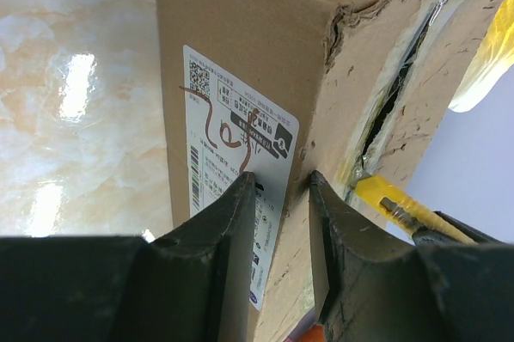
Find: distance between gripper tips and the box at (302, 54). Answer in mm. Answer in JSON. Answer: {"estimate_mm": 65}
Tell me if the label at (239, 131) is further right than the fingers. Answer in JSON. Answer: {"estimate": false}
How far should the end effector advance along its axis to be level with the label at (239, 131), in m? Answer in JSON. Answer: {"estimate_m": 0.011}
